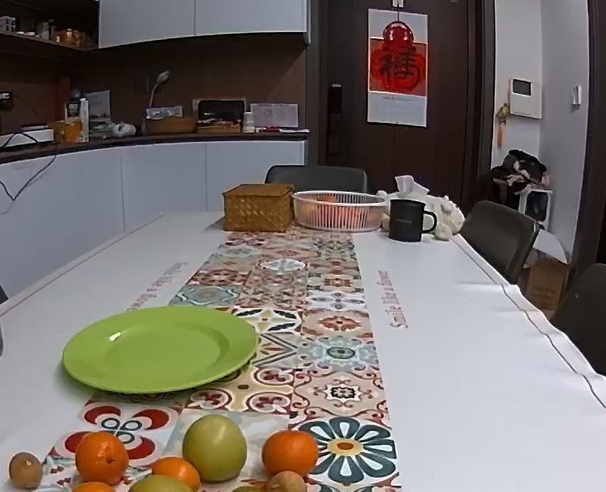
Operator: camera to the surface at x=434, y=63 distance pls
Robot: ~252.2 centimeters.
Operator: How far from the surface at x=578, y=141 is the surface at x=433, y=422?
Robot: ~201.1 centimeters.
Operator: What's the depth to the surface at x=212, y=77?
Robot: ~241.4 centimeters.
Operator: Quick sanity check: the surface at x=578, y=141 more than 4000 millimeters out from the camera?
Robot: No.
